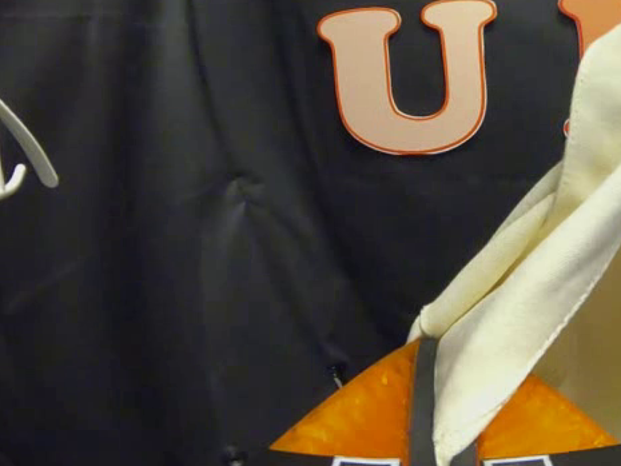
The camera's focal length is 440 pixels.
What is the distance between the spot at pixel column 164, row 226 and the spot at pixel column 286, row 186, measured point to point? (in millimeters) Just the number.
305
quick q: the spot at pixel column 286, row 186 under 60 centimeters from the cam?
nope
